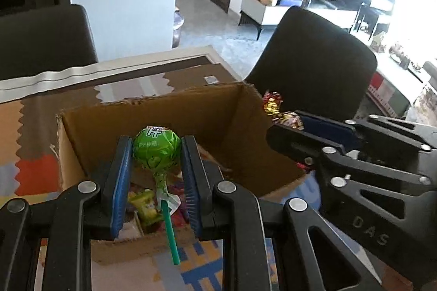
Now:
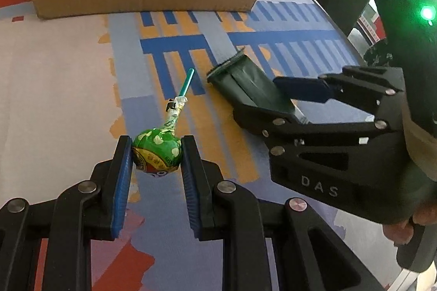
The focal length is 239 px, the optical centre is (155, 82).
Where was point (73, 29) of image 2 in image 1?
[131, 271]
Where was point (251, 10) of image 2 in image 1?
hidden
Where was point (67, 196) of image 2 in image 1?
on the gripper
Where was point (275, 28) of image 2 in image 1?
hidden
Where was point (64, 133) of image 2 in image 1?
out of view
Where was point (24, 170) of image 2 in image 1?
out of view
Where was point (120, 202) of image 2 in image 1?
on the gripper
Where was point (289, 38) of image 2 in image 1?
hidden
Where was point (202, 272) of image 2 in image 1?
out of view
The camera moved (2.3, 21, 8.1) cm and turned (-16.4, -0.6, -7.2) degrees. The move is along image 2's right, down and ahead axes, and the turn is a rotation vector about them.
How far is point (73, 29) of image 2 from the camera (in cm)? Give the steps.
In image 1: (131, 271)
Lens distortion: too large to triangulate
Depth ≈ 20.8 cm
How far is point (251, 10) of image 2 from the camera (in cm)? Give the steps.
In image 1: hidden, so can't triangulate
Depth ≈ 25.6 cm
